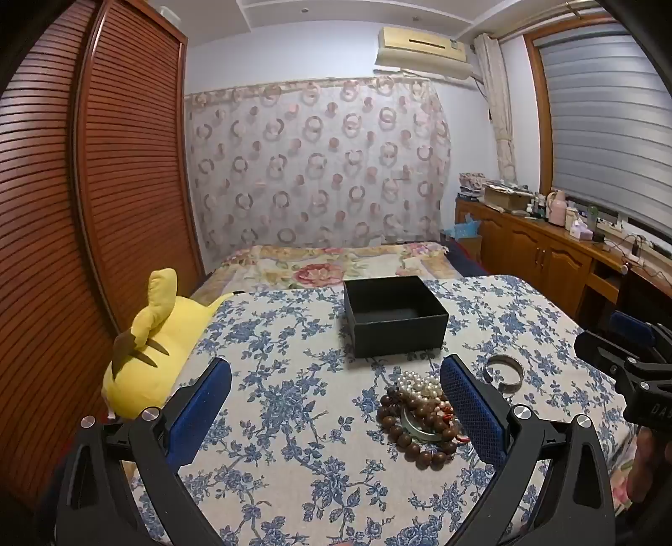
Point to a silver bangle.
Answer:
[503,372]

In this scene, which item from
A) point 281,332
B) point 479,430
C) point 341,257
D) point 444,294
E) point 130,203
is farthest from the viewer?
point 341,257

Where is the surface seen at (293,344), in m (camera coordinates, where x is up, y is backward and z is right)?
(-0.086, -0.370, -0.062)

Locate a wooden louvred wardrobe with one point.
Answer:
[84, 210]

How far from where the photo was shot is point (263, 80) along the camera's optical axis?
1.620 meters

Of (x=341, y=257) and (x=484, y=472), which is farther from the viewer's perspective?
(x=341, y=257)

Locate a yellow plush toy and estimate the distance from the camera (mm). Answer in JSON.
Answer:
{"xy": [151, 357], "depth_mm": 454}

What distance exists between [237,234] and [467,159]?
2265 millimetres

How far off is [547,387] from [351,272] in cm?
108.6

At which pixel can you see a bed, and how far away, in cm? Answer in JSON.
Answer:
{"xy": [332, 263], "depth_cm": 140.1}

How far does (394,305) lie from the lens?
435 millimetres

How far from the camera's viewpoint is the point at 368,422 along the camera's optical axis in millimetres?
244

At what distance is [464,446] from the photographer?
199mm

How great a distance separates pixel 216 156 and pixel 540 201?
8.724ft

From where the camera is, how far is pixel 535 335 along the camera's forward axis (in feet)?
1.091

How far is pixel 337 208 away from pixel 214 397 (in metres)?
2.193

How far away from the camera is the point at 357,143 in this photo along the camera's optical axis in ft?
6.361

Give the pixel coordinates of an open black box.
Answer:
(395,319)

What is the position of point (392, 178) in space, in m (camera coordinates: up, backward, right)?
(0.935, -2.073, 0.496)

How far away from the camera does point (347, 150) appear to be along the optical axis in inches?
77.10

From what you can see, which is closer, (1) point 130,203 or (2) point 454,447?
(2) point 454,447

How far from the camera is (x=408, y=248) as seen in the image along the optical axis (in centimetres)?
153.3
